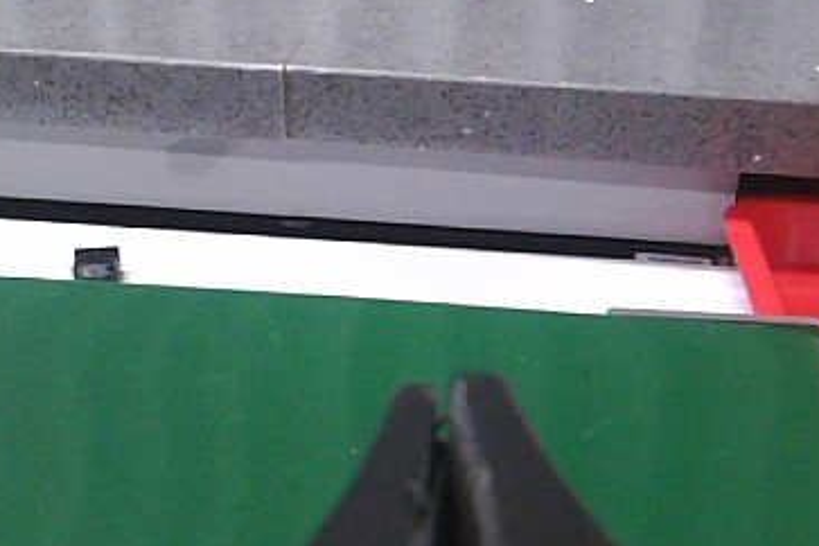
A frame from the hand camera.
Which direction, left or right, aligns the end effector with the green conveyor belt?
Left
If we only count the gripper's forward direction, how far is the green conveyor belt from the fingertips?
16.3 cm
